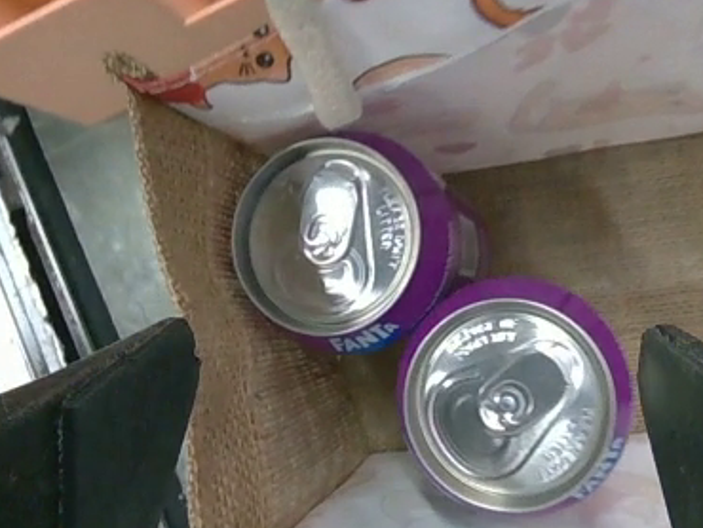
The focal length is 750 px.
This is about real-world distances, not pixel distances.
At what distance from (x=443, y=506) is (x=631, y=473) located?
0.077 meters

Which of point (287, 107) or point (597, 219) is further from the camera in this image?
point (597, 219)

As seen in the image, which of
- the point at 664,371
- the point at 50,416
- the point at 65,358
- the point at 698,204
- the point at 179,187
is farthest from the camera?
the point at 65,358

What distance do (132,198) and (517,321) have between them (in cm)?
22.6

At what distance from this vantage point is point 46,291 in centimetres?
37.0

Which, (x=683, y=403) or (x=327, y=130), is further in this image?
(x=327, y=130)

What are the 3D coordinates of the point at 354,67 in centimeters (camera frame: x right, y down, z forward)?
(0.1, -4.9, 18.7)

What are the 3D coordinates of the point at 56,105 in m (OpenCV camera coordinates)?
(-0.127, -0.069, 0.339)

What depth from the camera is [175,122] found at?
0.192 m

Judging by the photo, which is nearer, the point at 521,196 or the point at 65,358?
the point at 521,196

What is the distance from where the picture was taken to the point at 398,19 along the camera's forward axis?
17.7cm

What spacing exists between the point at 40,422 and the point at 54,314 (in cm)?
28.5

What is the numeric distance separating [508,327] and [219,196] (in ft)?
0.282

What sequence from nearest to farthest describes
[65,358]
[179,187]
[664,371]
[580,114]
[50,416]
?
[50,416] < [664,371] < [179,187] < [580,114] < [65,358]

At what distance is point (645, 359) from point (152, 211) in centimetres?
11.6

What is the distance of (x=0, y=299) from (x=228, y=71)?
243 millimetres

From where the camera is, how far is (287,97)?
191 mm

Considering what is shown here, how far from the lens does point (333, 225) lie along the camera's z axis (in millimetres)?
205

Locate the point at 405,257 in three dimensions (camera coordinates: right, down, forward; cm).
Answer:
(1.5, -0.2, 19.9)

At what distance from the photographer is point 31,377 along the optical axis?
365 millimetres

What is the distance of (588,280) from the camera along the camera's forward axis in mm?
290

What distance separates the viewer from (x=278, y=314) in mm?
210

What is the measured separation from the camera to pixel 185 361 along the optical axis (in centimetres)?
14.9
